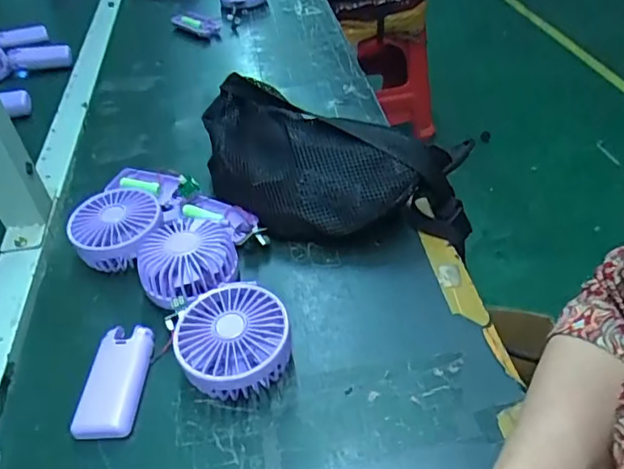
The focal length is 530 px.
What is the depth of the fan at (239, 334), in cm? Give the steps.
Endpoints: (172, 340), (291, 340)
Real size ≈ 9.2 cm
Size in the image = 291 − 172 = 119 px
Depth = focal length × real size ÷ size in the image = 530 × 9.2 ÷ 119 = 41.0 cm
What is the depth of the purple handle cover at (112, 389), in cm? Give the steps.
Endpoints: (136, 325), (98, 439)
Real size ≈ 9.3 cm
Size in the image = √((136 − 98)² + (439 − 325)²) = 120 px
Depth = focal length × real size ÷ size in the image = 530 × 9.3 ÷ 120 = 41.1 cm
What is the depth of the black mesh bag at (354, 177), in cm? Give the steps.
Endpoints: (210, 142), (467, 218)
Real size ≈ 26.9 cm
Size in the image = √((467 − 210)² + (218 − 142)²) = 268 px
Depth = focal length × real size ÷ size in the image = 530 × 26.9 ÷ 268 = 53.2 cm
